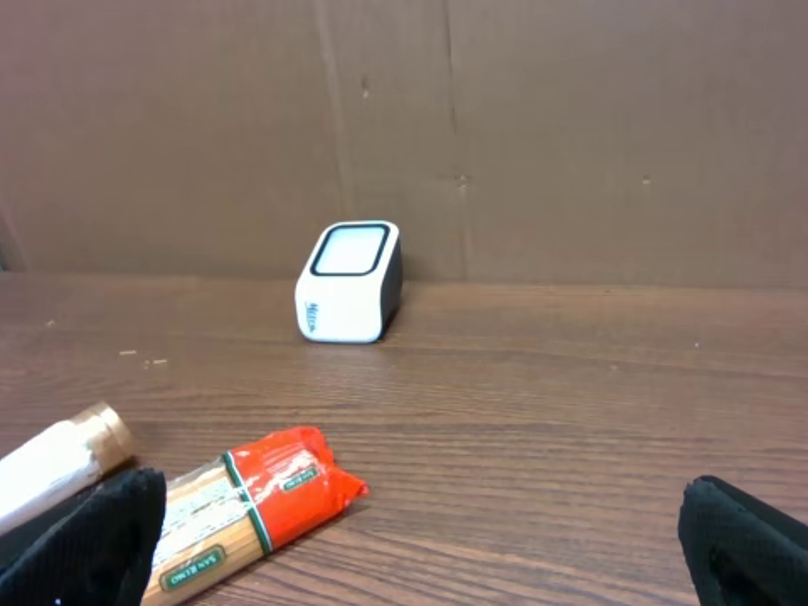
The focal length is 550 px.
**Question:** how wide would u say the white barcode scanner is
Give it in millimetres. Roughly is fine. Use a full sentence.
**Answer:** The estimated width of the white barcode scanner is 106 millimetres.

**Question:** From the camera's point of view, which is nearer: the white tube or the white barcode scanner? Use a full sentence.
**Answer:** Comparing the white tube and the white barcode scanner, the smaller distance from the camera belongs to the white tube.

